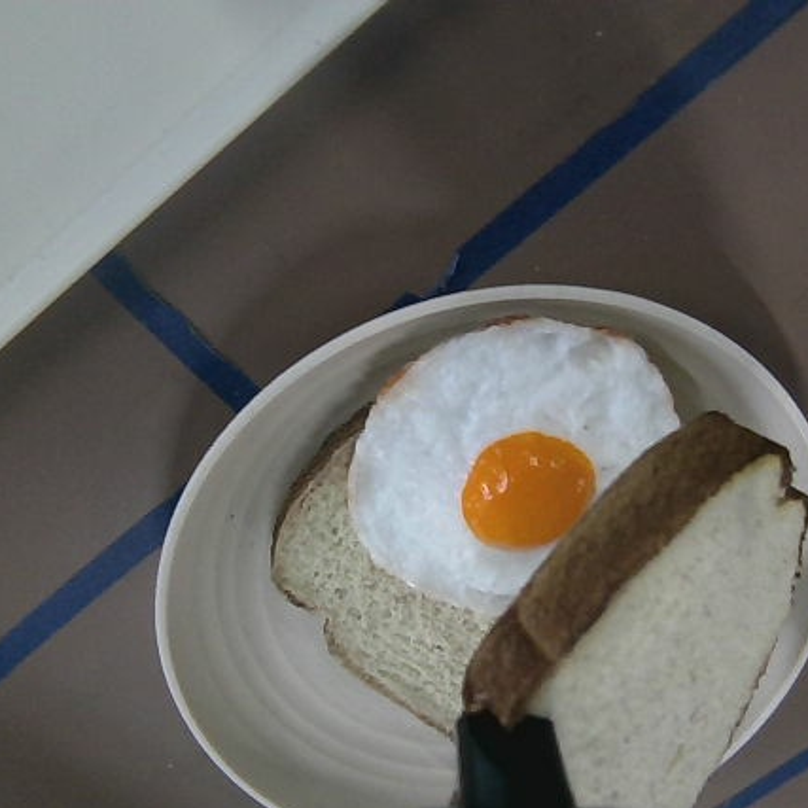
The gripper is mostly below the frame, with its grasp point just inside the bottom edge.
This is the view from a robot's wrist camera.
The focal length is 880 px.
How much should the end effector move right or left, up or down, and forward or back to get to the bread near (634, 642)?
2.4 cm right, 2.3 cm up, 0.4 cm forward

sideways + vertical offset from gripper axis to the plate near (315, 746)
5.3 cm left, 5.1 cm down

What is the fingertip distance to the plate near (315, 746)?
about 14.2 cm

